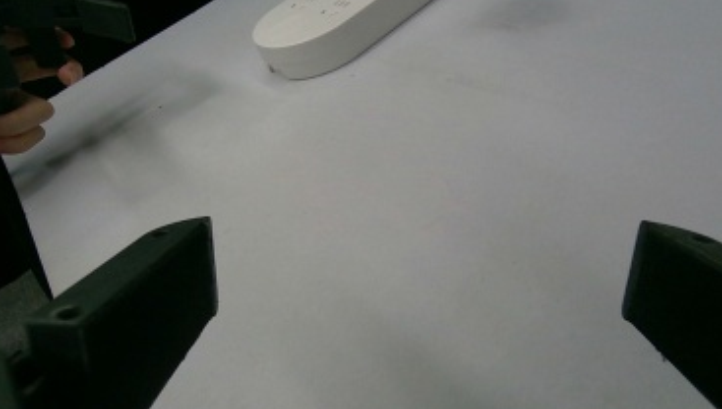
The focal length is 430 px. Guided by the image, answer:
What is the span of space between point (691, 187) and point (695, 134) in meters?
0.032

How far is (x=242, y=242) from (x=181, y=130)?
155 millimetres

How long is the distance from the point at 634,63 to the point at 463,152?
106 millimetres

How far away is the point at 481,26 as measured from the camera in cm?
30.1

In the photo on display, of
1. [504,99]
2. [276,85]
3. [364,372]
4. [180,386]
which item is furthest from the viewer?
[276,85]

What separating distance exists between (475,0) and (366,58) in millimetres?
97

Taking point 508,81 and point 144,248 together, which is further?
point 508,81

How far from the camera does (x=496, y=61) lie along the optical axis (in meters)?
0.268

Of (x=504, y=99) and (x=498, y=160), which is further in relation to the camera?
(x=504, y=99)

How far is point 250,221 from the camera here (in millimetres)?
246

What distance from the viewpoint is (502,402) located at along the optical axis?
0.144 m

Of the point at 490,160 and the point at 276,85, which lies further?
the point at 276,85

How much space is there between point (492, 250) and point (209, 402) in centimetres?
13.6

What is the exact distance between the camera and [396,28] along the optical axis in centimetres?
33.9

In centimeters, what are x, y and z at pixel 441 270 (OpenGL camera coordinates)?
(3.5, -2.9, -18.5)

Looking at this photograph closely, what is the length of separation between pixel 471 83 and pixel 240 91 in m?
0.193

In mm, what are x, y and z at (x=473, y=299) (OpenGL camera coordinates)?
(45, -38, -171)

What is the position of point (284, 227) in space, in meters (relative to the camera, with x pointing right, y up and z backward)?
(-0.041, -0.012, -0.234)

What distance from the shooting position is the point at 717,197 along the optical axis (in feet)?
0.535

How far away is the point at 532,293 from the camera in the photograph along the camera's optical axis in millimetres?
164

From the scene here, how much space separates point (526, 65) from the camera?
0.836ft

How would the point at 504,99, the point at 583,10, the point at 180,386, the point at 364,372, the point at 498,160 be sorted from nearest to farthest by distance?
the point at 364,372
the point at 180,386
the point at 498,160
the point at 504,99
the point at 583,10

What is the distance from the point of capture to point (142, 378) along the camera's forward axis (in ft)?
0.227
